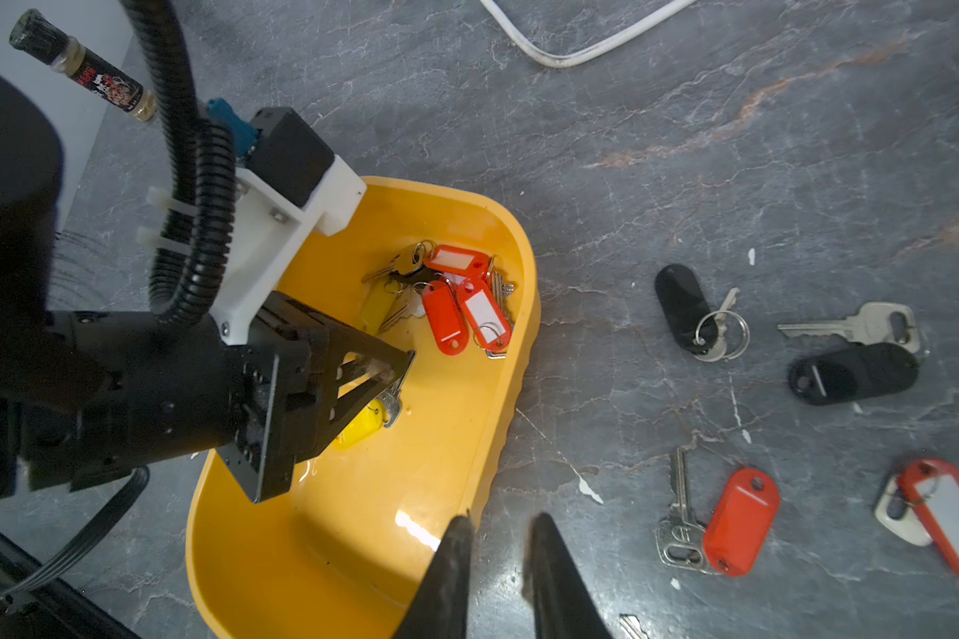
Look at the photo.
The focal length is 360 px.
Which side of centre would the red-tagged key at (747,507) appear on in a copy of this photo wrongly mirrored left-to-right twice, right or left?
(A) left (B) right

B

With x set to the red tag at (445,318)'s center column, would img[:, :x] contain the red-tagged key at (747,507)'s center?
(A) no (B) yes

A

